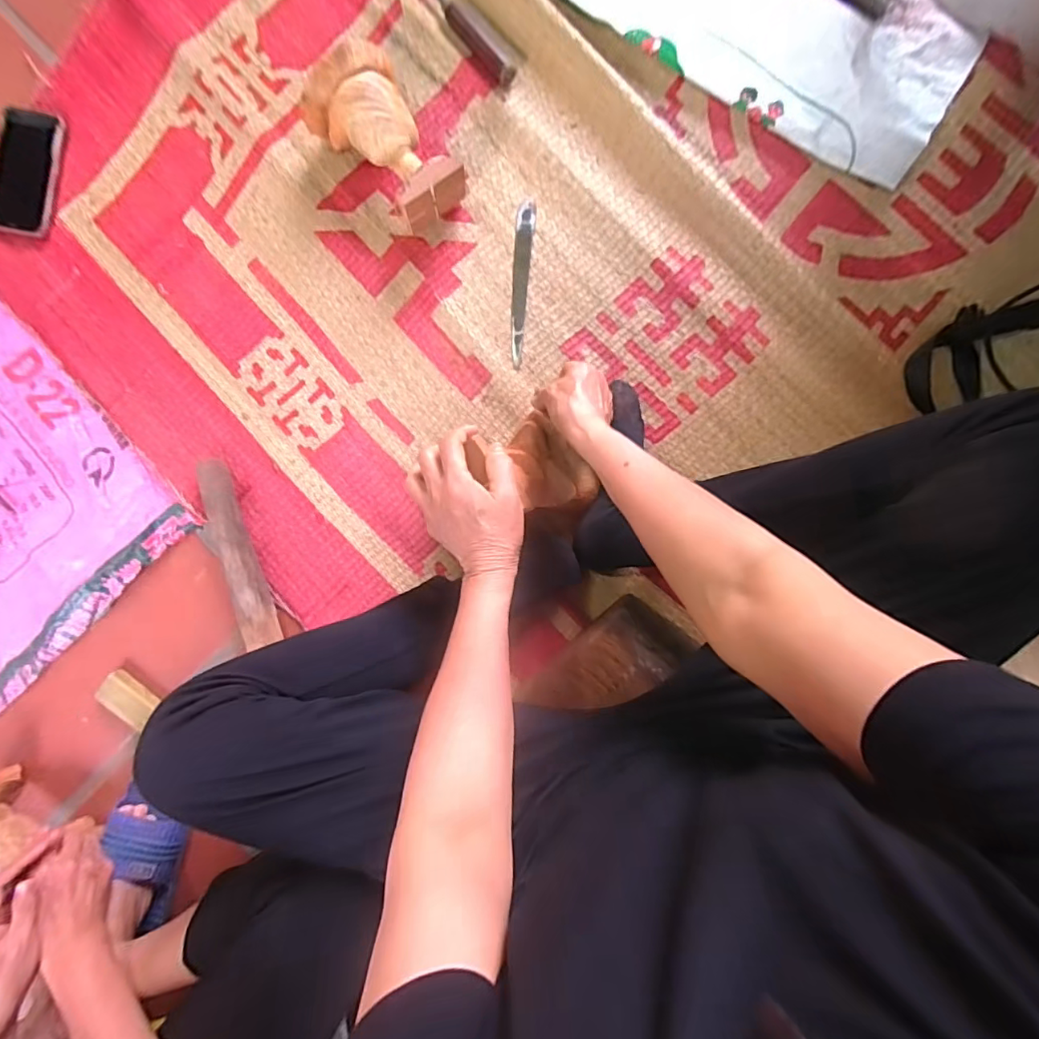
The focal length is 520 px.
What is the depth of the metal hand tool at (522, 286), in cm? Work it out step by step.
Edges: (526, 203), (515, 368)
Real size across the view: about 20.1 cm
Size in the image = sqrt((526 - 515)^2 + (368 - 203)^2) = 165 px
Depth = focal length * real size / size in the image = 520 * 20.1 / 165 = 63.3 cm
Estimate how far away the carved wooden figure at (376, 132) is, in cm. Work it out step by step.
Edges: (318, 61), (452, 210)
Real size across the view: about 22.7 cm
Size in the image = sqrt((452 - 318)^2 + (210 - 61)^2) = 200 px
Depth = focal length * real size / size in the image = 520 * 22.7 / 200 = 59.0 cm
